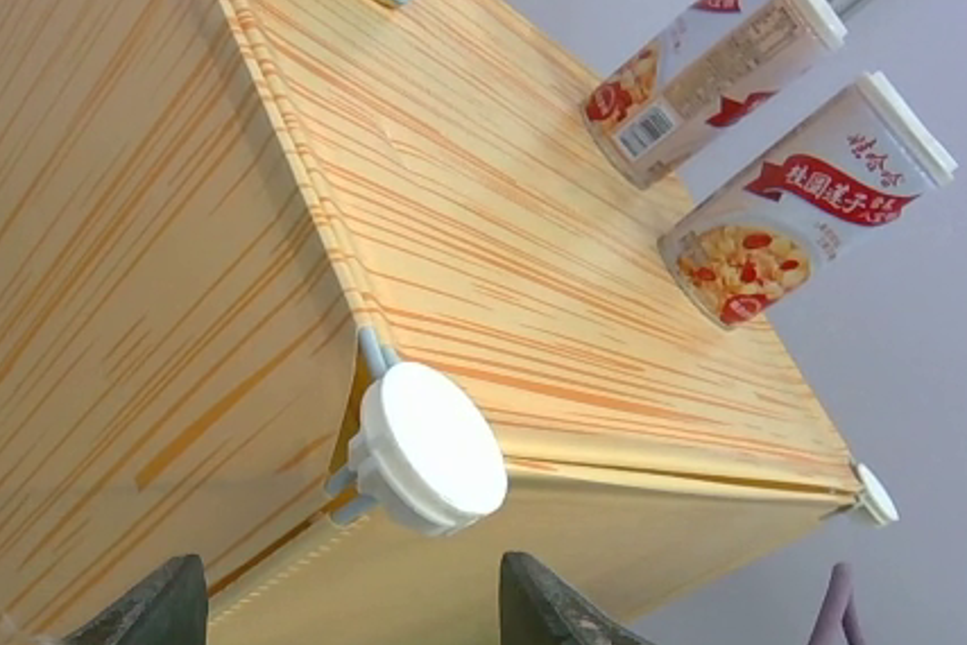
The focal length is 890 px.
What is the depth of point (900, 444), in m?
0.752
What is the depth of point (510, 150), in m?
0.363
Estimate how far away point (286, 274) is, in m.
0.210
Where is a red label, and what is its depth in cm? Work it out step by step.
Position in the image: (805, 175)
Edge pixels: (763, 169), (899, 209)
Size in the image = sqrt((899 - 763)^2 + (209 - 169)^2) = 142 px
True size ≈ 6.4 cm
Distance from the camera = focal length * true size / size in the image = 890 * 6.4 / 142 = 40.1 cm
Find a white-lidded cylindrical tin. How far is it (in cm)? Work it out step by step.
Position in the image: (859, 161)
Edge pixels: (764, 151), (841, 254)
Size in the image = sqrt((841 - 764)^2 + (254 - 151)^2) = 129 px
True size ≈ 6.3 cm
Distance from the camera = focal length * true size / size in the image = 890 * 6.3 / 129 = 43.5 cm
